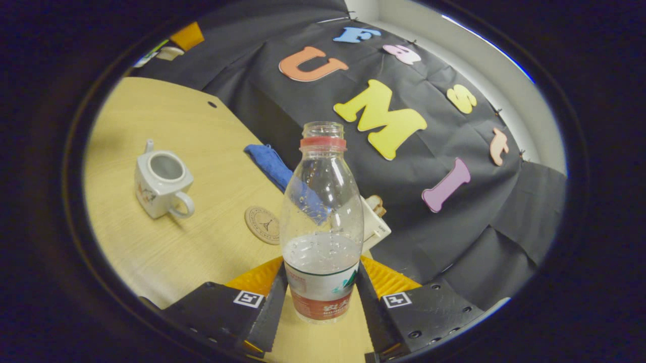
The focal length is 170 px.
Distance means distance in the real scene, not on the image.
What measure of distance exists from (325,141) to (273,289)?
0.109 metres

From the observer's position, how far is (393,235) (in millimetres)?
647

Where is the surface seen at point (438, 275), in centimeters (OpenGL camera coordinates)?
(55.7, -50.2, -52.0)

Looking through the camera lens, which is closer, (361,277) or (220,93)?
(361,277)

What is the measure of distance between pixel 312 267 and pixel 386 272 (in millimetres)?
55

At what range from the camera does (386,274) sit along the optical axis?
9.4 centimetres

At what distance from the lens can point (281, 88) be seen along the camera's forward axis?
0.621 m

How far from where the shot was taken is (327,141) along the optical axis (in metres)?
0.096

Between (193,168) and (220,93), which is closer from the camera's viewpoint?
(193,168)

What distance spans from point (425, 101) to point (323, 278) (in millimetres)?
896

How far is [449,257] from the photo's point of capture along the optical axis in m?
0.535

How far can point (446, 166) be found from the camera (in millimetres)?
568

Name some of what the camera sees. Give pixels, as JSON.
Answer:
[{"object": "table", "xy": [166, 252]}, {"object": "water bottle", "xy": [322, 222]}]

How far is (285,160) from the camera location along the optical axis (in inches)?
25.90

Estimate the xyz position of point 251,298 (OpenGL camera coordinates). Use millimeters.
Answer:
(-39, -68, -58)

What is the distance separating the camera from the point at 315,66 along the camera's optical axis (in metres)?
0.612

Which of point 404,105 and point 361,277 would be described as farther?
point 404,105

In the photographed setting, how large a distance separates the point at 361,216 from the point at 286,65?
92.7 cm
